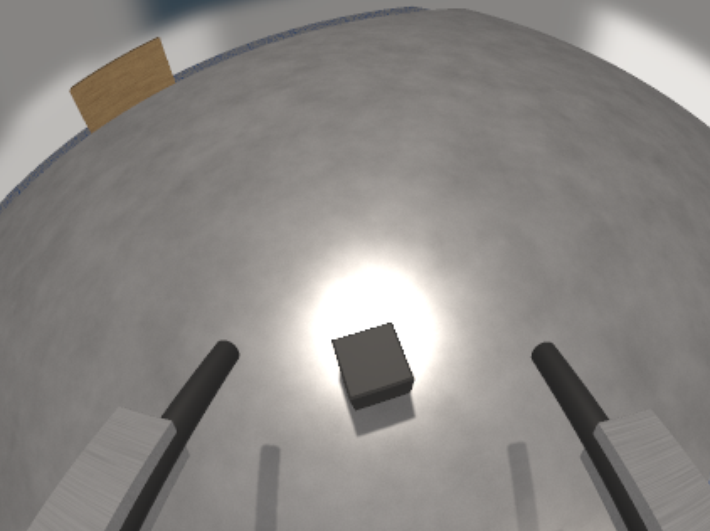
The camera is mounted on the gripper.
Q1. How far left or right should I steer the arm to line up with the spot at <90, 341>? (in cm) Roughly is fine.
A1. 22 cm left

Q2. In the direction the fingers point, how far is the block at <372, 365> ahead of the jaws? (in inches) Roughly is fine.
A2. 1 in

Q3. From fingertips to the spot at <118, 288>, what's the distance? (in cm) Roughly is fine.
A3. 22 cm

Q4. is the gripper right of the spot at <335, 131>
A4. yes

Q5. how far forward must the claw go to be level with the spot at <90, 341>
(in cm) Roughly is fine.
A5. 5 cm

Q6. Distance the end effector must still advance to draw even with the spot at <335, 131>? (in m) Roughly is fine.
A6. 0.23 m

